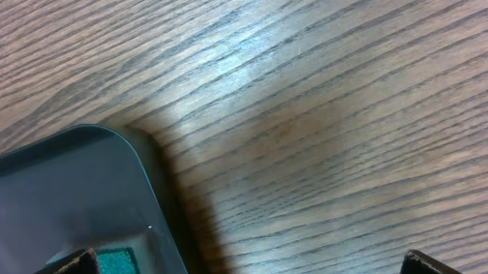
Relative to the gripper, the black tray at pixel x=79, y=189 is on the left.
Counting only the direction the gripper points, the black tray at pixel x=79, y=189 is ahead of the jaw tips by 0.097 meters.
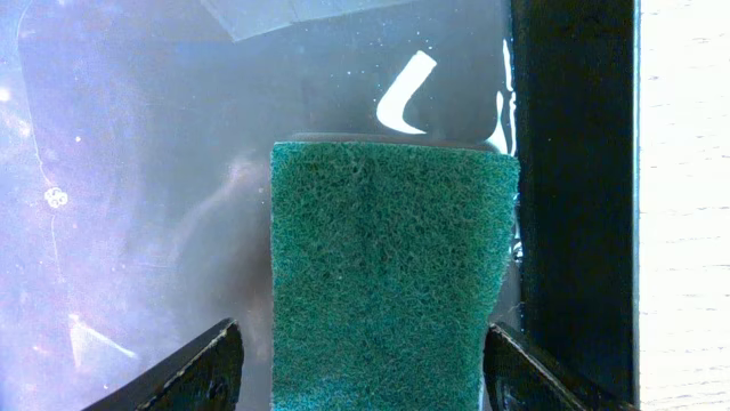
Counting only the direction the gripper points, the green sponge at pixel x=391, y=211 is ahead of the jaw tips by 0.009 meters.
